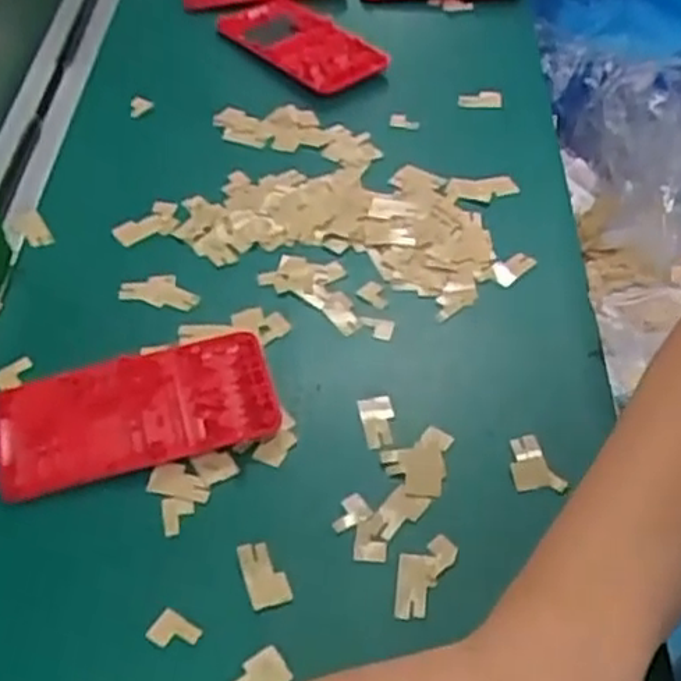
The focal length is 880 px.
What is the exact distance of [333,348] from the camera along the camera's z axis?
43.5 centimetres

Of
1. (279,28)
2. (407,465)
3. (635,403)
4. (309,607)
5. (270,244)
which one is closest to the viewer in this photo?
(635,403)

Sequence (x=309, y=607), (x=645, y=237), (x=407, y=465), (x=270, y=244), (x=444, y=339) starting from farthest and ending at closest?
(x=645, y=237), (x=270, y=244), (x=444, y=339), (x=407, y=465), (x=309, y=607)

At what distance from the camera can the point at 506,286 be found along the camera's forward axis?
18.41 inches

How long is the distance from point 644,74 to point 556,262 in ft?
1.549

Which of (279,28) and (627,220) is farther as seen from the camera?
(627,220)

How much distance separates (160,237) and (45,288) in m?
0.067

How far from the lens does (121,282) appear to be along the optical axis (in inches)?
18.37

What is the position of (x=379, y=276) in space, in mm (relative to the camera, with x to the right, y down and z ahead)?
(21, -34, 469)

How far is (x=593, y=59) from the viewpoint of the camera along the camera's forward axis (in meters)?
0.872

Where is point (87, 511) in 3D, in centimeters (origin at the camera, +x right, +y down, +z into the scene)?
(-10.7, 7.2, 37.5)

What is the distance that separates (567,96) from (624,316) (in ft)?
0.888

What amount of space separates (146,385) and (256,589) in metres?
0.114

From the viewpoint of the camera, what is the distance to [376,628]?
1.120ft

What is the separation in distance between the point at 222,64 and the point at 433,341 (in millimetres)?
292

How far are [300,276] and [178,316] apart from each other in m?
0.066

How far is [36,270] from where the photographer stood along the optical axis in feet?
1.555

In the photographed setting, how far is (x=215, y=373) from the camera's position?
0.419m

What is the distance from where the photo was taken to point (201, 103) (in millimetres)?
591

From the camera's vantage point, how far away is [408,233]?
1.599 ft

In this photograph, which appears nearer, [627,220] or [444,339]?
[444,339]

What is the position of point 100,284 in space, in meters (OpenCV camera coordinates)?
(-0.125, -0.029, 0.465)

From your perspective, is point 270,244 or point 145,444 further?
point 270,244
